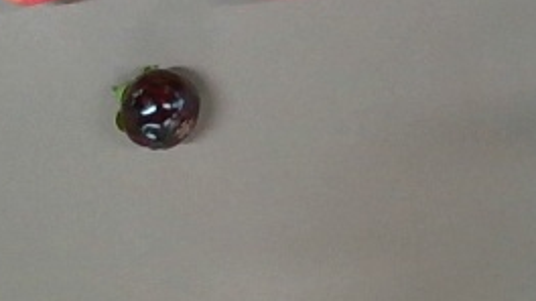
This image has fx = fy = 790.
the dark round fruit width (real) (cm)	5.9
